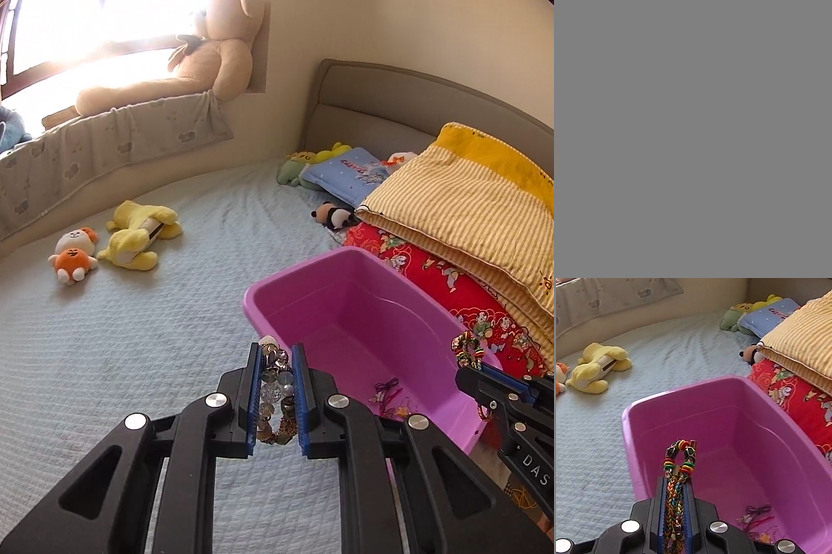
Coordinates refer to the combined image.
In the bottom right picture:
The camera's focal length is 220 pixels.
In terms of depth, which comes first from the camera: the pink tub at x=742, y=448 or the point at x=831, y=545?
Should be the point at x=831, y=545.
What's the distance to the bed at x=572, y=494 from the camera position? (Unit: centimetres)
I'd estimate 43.0 centimetres.
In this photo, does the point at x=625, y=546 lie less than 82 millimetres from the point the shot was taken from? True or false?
True.
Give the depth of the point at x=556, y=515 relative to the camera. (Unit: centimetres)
The point at x=556, y=515 sits about 38.6 centimetres away.
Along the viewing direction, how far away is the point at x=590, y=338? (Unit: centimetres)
Its depth is about 104.7 centimetres.
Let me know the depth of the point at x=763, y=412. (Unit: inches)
14.9 inches or so.
